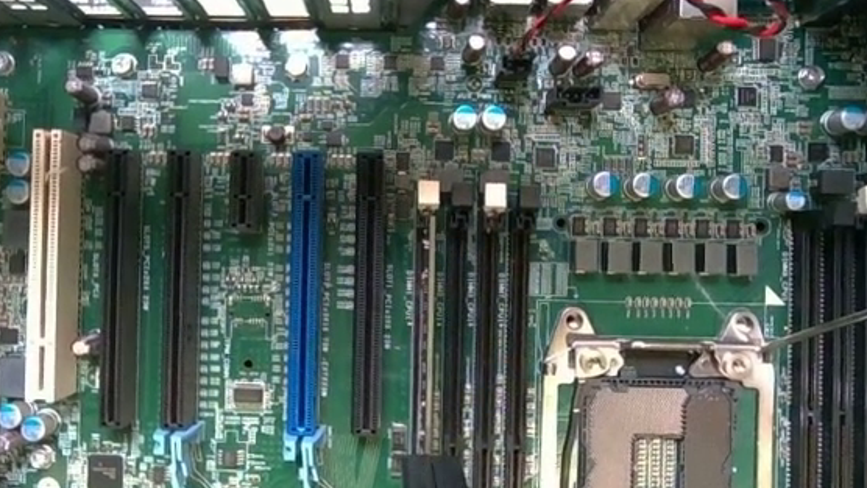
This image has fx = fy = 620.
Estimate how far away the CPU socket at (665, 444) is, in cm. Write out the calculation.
Real size ~ 7.6 cm
Edges: (541, 442), (772, 447)
Size in the image = sqrt((772 - 541)**2 + (447 - 442)**2) = 231 px
Distance from the camera = focal length * real size / size in the image = 620 * 7.6 / 231 = 20.4 cm
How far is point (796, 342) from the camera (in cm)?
20.1
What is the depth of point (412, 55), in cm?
20.5
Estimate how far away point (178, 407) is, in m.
0.196
